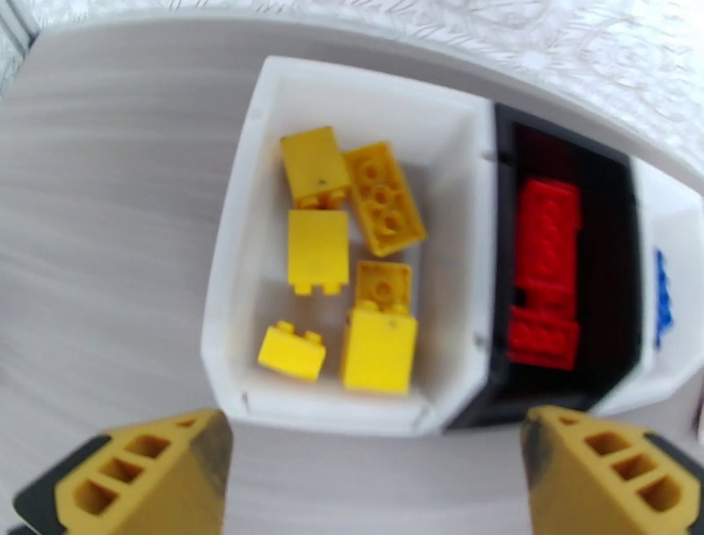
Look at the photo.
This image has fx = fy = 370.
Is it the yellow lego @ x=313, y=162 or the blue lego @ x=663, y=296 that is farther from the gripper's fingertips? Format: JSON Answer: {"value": "blue lego"}
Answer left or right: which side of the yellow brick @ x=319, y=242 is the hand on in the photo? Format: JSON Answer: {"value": "right"}
